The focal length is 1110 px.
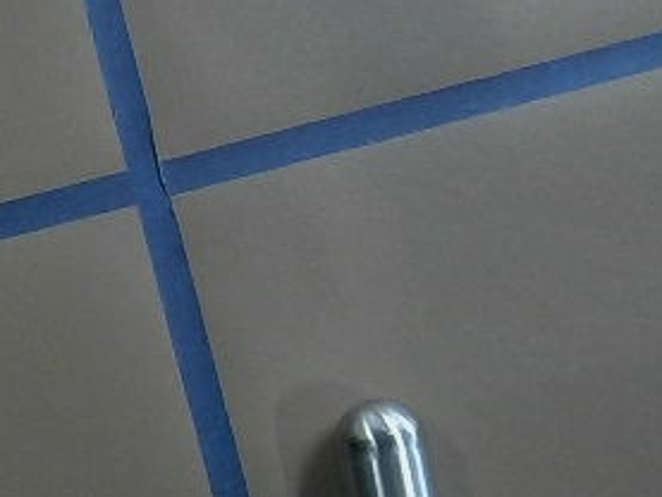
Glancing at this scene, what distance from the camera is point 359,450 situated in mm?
298

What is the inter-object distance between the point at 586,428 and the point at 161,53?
15.7cm

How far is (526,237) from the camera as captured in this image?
0.320 metres

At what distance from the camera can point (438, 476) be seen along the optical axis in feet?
1.027

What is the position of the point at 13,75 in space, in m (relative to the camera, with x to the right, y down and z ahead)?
(-0.087, -0.048, 0.298)

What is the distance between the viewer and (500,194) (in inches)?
12.56

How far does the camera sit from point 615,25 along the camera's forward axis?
1.071ft

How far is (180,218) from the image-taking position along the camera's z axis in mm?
303

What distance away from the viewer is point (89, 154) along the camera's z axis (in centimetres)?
30.1

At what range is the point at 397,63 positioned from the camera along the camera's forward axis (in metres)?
0.316

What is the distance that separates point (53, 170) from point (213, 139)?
45mm

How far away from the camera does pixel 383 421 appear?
0.975ft

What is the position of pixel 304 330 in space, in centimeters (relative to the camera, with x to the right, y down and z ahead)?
(-0.7, 2.3, 30.8)

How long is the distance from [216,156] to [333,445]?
86mm

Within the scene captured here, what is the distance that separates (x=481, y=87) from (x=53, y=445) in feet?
0.506

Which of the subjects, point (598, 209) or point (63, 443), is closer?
point (63, 443)

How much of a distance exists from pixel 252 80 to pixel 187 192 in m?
0.036

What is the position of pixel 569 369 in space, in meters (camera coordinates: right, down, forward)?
(0.066, 0.034, 0.320)

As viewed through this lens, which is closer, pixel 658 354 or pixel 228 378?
pixel 228 378

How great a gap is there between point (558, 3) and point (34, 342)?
0.173 meters
